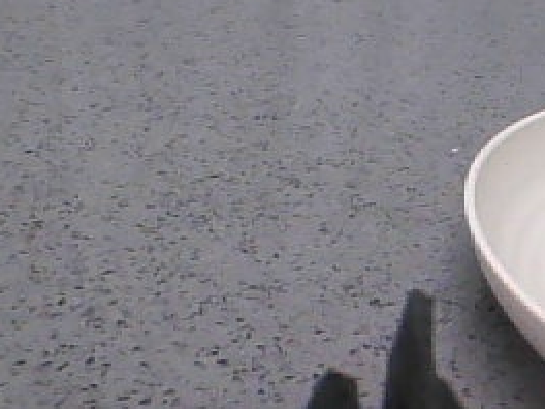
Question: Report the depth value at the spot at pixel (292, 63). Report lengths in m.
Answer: 0.478 meters.

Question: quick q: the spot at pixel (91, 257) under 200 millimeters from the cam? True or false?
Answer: False.

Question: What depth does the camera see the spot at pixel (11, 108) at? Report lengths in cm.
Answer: 41.4 centimeters.

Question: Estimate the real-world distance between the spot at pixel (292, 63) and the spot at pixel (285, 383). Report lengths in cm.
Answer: 25.2 centimeters.

